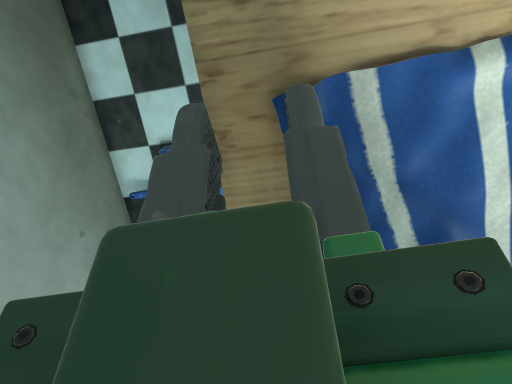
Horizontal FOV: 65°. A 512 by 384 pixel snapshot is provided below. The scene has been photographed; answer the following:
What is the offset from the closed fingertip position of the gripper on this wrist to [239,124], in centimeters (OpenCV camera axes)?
(-0.6, -0.6, 3.3)

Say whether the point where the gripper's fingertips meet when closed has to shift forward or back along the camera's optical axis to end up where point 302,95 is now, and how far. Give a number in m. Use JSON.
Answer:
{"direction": "back", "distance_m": 0.019}

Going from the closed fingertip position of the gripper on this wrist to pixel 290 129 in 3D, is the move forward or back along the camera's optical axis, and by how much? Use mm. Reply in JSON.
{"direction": "back", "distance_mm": 31}

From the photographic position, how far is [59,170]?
38.31 inches

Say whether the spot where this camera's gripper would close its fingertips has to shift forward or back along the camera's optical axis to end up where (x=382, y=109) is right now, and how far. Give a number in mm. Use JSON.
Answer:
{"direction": "forward", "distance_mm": 19}

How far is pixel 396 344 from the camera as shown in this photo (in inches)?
2.40

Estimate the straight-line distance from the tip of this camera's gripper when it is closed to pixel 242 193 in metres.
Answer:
0.053

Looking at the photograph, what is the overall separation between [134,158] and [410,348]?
1209 millimetres

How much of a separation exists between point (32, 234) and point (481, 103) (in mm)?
907

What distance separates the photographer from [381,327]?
63 mm

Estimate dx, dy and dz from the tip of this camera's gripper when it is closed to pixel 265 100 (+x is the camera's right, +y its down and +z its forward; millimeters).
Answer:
(6, -16, 27)

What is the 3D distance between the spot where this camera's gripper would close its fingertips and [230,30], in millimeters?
48

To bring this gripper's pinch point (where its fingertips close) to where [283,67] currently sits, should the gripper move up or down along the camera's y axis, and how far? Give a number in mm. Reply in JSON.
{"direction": "up", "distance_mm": 29}

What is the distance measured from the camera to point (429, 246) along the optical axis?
7.3 centimetres

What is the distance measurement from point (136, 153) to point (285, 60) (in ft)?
3.554

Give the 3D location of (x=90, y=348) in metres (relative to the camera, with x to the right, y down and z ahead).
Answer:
(-0.018, 0.017, 0.045)

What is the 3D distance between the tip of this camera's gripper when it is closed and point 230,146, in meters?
0.039

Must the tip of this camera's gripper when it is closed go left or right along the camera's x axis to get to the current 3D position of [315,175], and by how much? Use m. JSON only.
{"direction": "right", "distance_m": 0.017}

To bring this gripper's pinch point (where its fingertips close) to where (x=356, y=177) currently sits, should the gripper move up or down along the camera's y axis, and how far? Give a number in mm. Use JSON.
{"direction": "down", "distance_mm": 19}

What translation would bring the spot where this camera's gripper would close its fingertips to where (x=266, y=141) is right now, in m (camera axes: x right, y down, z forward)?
(0.007, 0.002, 0.034)
